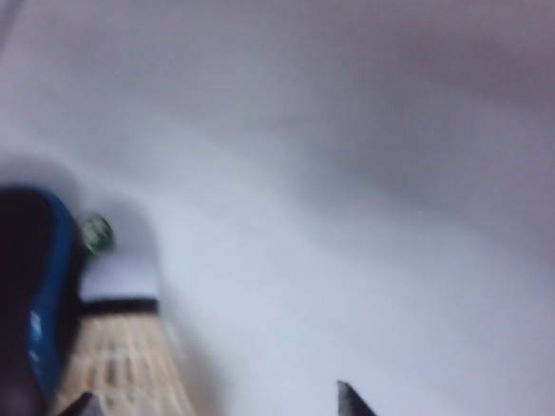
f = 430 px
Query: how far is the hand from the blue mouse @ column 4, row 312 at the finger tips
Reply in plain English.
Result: It measures 88mm.
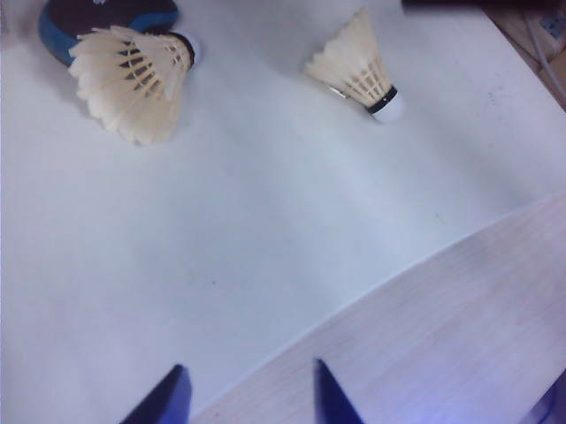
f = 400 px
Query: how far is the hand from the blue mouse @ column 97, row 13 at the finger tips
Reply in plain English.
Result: It measures 237mm.
